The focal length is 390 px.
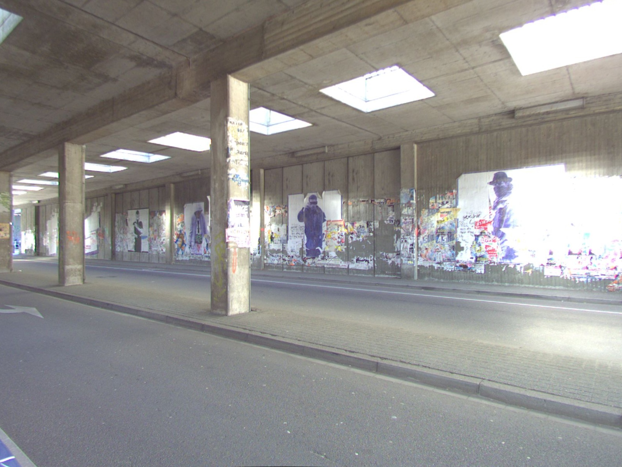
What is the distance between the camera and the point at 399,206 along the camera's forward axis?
13720 mm

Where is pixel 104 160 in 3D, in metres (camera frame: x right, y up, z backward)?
(-9.04, 3.09, -16.36)

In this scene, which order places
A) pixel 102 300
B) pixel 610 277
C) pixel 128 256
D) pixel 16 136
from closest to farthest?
pixel 102 300 < pixel 610 277 < pixel 16 136 < pixel 128 256

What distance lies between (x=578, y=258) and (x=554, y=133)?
131 inches

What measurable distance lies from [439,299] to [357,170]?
649cm

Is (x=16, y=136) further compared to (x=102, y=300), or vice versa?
(x=16, y=136)

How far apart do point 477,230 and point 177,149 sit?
10.9 m

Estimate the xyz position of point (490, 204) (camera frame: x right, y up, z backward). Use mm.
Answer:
(5311, 826, -11982)

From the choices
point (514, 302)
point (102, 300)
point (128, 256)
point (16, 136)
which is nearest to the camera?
point (102, 300)

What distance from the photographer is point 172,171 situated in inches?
768

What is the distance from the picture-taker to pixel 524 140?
1147 cm

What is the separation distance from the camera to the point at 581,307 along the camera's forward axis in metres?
8.71

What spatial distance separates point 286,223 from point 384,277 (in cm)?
494

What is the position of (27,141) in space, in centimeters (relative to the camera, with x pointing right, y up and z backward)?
(-968, 304, -1258)

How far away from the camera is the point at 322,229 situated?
15583 millimetres

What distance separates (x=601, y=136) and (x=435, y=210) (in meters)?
4.49

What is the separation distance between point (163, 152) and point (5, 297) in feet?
25.1

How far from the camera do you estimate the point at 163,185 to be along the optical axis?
21.9 meters

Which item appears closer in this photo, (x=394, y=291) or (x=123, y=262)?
(x=394, y=291)

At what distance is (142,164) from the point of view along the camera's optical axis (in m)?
17.5

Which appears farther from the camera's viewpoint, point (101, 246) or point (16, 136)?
point (101, 246)

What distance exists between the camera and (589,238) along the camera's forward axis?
1059 cm

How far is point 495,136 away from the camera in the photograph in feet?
39.1
